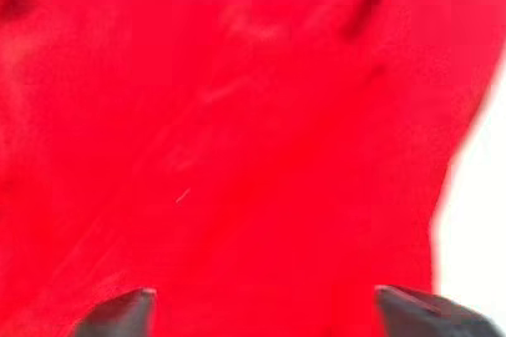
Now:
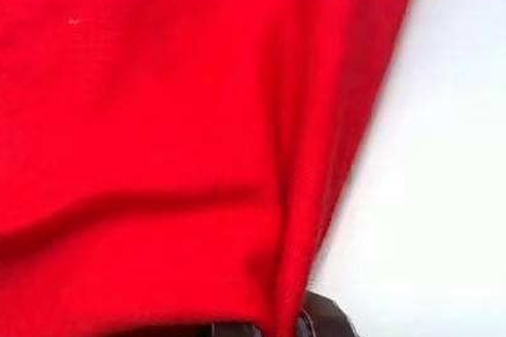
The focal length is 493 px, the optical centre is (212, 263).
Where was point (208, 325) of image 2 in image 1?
on the gripper
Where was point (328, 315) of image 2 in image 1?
on the gripper
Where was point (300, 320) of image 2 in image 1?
on the gripper
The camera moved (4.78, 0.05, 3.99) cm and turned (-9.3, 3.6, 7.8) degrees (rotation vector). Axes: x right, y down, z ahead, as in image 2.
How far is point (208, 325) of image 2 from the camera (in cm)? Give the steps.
In image 1: it moves with the camera, so can't triangulate
Depth: about 7.3 cm
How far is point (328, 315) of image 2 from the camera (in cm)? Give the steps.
In image 1: it moves with the camera, so can't triangulate
Depth: about 7.5 cm
